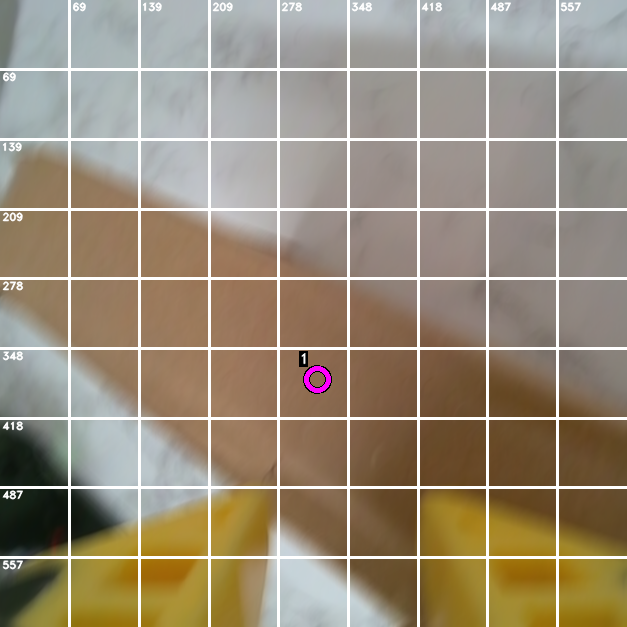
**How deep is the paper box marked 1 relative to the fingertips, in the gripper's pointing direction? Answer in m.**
0.028 m.

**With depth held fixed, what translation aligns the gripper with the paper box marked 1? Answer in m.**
Left: 0.006 m, up: 0.012 m.

